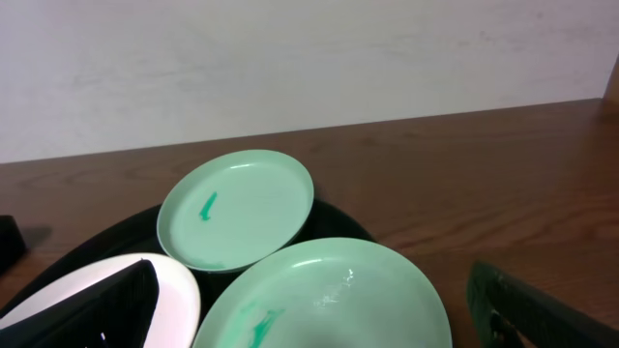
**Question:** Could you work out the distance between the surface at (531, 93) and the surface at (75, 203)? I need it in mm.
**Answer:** 815 mm.

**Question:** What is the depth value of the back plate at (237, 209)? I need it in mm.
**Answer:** 387 mm.

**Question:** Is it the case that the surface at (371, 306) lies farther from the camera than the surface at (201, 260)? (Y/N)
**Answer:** N.

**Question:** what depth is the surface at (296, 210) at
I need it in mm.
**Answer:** 360 mm.

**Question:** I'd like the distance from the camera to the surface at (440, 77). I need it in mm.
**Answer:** 570 mm.

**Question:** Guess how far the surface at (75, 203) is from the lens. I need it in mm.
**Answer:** 485 mm.

